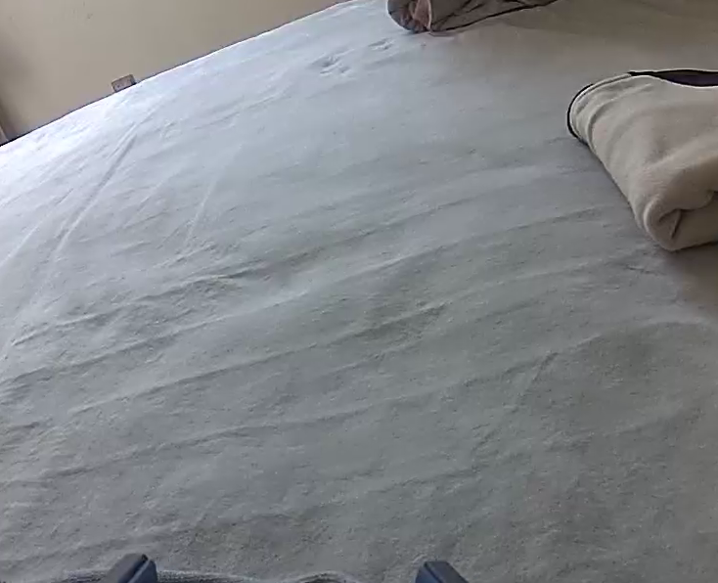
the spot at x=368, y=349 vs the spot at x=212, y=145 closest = The spot at x=368, y=349.
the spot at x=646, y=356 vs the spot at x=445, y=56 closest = The spot at x=646, y=356.
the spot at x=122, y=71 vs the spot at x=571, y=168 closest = The spot at x=571, y=168.
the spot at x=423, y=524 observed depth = 26.6 cm.
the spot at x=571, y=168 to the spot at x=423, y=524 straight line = 29.6 cm.
